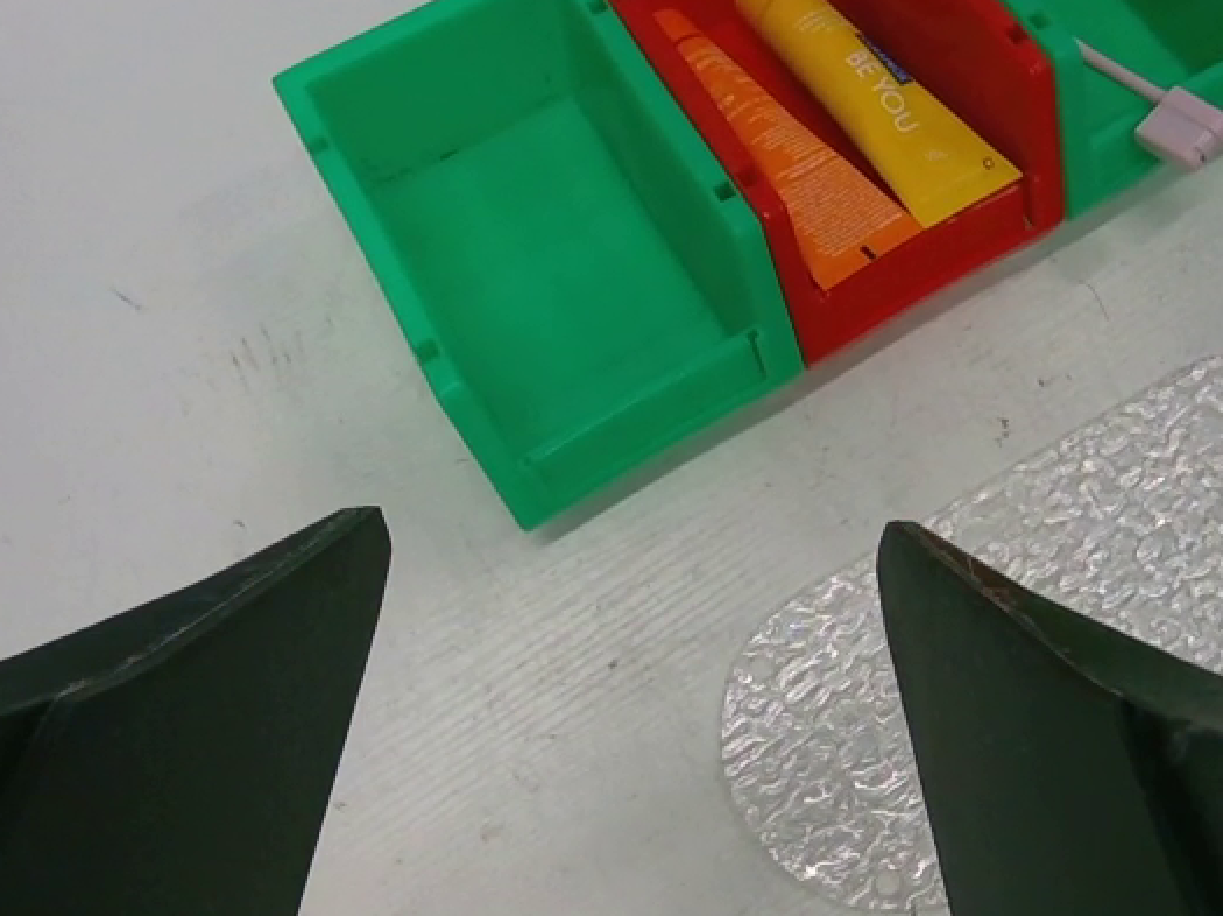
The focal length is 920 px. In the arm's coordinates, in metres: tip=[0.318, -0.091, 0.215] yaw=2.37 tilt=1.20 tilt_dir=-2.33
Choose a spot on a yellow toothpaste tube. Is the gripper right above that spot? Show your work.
Yellow toothpaste tube: at (925, 152)
Going straight down, the gripper lands at: (666, 648)
Error right in the image ≈ 0.099 m
Error up in the image ≈ 0.181 m
Image right, in the arm's axes = (cos(yaw), sin(yaw)) = (cos(2.37), sin(2.37)) = (-0.717, 0.697)
Image up, in the arm's axes = (-sin(yaw), cos(yaw)) = (-0.697, -0.717)
Move = error right * image right + error up * image up = 0.099 * (-0.717, 0.697) + 0.181 * (-0.697, -0.717) = (-0.197, -0.061) m
New position = tip + move = (0.318, -0.091) + (-0.197, -0.061) = (0.121, -0.152) m
Distance to move = sqrt((-0.197)^2 + (-0.061)^2) = 0.206 m
Lined up (within 0.02 m)? 0.206 >= 0.02, so no
